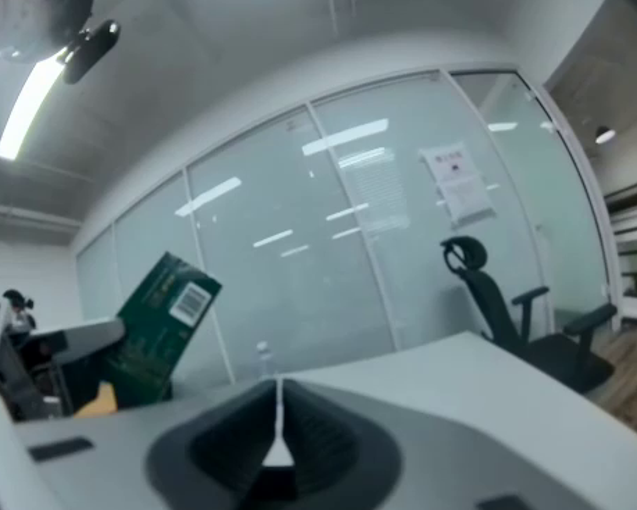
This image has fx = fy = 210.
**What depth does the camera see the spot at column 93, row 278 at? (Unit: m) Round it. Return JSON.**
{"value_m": 1.57}

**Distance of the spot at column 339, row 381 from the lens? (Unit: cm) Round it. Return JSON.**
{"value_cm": 71}

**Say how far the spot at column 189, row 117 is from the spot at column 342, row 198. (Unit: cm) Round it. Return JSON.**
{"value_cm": 164}

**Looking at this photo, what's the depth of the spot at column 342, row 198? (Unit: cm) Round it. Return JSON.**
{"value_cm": 125}

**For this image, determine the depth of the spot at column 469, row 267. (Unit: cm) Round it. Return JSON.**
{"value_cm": 80}

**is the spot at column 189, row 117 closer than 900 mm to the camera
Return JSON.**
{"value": false}

